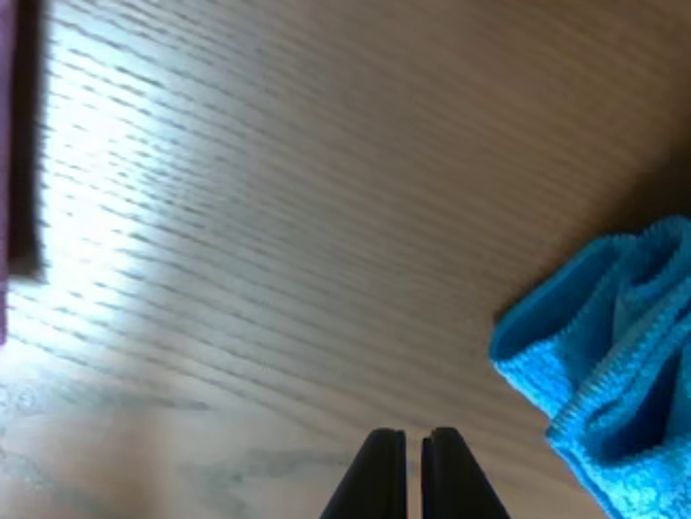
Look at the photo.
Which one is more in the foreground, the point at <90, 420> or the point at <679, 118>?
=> point at <679, 118>
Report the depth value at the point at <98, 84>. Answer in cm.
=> 18.7
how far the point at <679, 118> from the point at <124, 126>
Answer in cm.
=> 16.2
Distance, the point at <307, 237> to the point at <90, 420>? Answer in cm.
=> 10.3
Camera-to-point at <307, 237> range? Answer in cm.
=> 21.5
